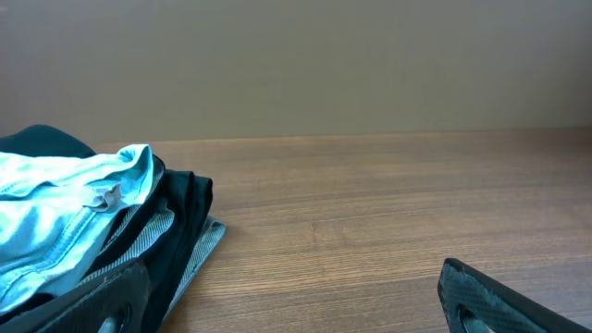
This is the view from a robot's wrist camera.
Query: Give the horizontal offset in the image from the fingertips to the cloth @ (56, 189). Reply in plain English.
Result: For the fingers to line up with the cloth @ (56, 189), the hand should shift 18.4 cm left.
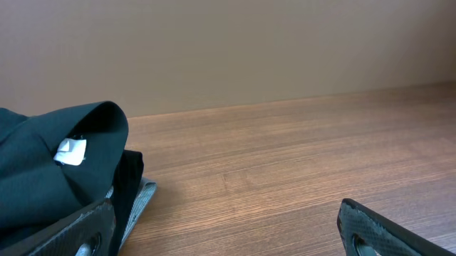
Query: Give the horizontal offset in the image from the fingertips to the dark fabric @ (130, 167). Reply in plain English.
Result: For the fingers to line up with the dark fabric @ (130, 167), the hand should shift 12.9 cm left.
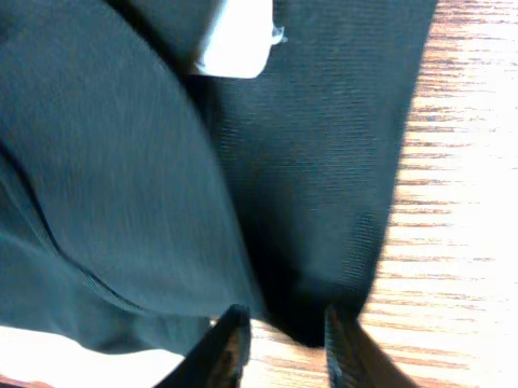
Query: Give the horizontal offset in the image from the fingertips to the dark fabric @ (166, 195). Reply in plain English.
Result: For the fingers to line up with the dark fabric @ (166, 195), the hand should shift 4.4 cm left.
